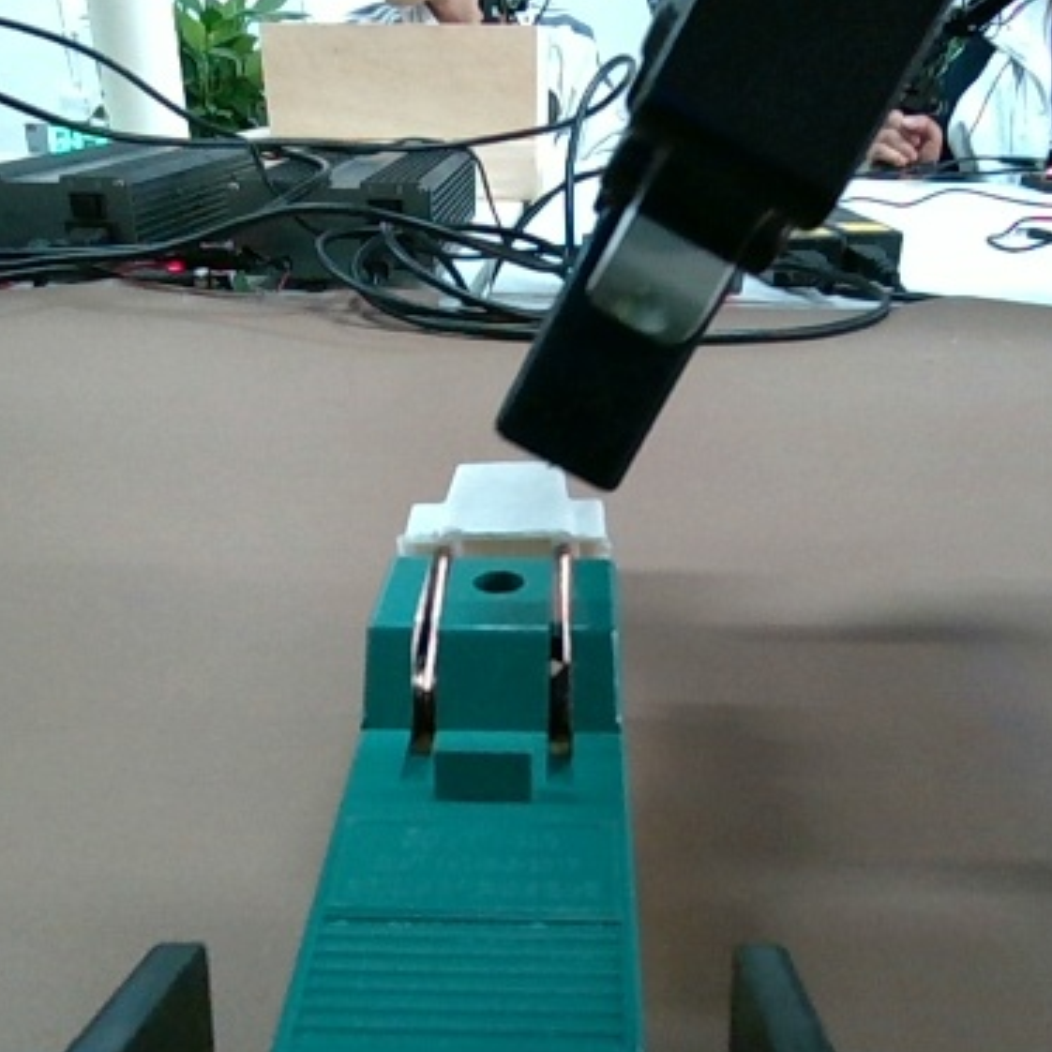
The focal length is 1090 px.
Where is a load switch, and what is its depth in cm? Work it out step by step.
Position in the image: (471, 895)
Edges: (318, 878), (632, 860)
Span in pixels = sqrt((632 - 318)^2 + (878 - 860)^2) = 315 px
Physical span: about 4.3 cm
Depth = focal length * physical span / span in pixels = 1090 * 4.3 / 315 = 14.9 cm
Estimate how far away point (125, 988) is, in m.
0.14
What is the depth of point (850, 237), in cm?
67.7
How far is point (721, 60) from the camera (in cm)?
15.5
